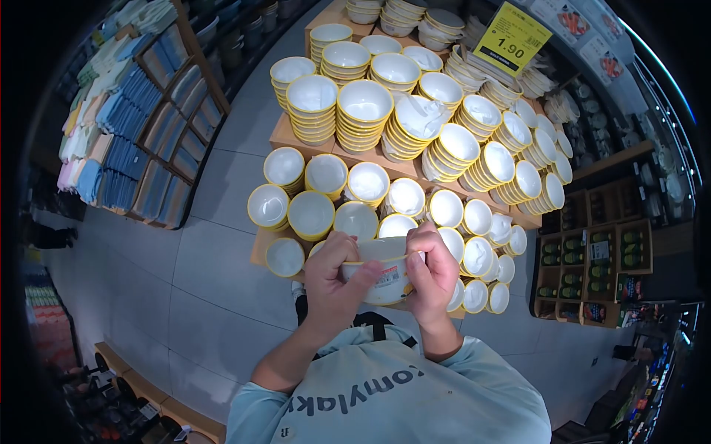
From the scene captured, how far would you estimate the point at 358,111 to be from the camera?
47.0cm

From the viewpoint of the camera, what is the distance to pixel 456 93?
1.570 ft

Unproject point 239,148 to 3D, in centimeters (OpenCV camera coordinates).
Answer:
(-108.0, -75.4, 160.0)

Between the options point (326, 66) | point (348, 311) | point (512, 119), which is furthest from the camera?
point (512, 119)

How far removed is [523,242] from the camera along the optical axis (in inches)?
30.19

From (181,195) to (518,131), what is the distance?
1.985m

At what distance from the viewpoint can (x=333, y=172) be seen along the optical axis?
61.7 cm

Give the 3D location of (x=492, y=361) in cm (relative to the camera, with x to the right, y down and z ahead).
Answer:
(22.3, 22.0, 31.0)

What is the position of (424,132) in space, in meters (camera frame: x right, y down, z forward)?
(0.135, -0.243, 0.475)

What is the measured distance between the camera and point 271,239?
0.696m

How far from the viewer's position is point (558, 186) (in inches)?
21.73

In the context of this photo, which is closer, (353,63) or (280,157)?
(353,63)

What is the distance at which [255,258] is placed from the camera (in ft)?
2.351

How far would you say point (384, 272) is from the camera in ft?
0.745

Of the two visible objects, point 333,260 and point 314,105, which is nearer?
point 333,260

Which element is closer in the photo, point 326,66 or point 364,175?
point 326,66

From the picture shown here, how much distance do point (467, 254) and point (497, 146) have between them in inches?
13.51

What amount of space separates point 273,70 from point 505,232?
90.0cm

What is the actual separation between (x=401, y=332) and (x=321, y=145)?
0.555m

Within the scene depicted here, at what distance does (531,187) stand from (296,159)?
728mm

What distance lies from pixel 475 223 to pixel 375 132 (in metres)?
0.451

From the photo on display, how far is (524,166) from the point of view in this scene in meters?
0.548

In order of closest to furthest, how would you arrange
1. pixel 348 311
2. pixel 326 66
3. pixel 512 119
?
pixel 348 311
pixel 326 66
pixel 512 119
